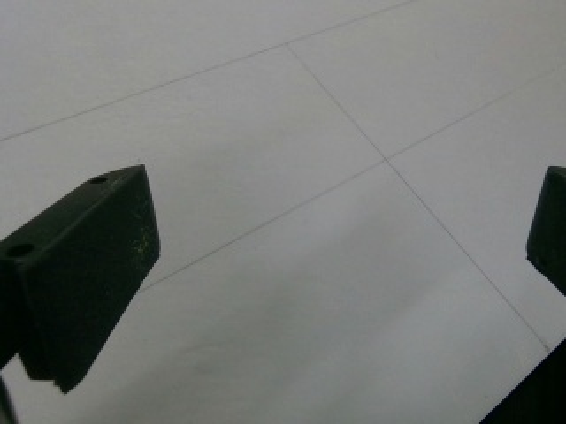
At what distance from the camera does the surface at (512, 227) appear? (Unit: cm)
17.2

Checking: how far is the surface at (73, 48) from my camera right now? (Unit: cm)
20.6

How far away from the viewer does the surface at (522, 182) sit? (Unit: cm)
18.5

